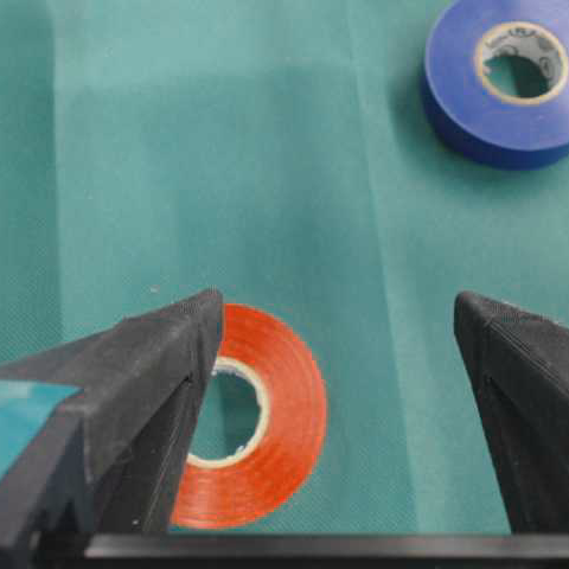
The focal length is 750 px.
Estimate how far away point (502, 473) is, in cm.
13.3
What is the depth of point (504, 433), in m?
0.13
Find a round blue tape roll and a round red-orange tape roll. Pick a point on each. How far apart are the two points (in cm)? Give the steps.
Round blue tape roll: pixel (503, 130), depth: about 28.7 cm
Round red-orange tape roll: pixel (229, 492), depth: about 24.3 cm
Difference across the image: about 16.0 cm
Depth difference = 28.7 - 24.3 = 4.4 cm
Total distance = sqrt(difference across the image^2 + depth difference^2) = sqrt(16.0^2 + 4.4^2) = 16.6 cm
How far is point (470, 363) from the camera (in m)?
0.15
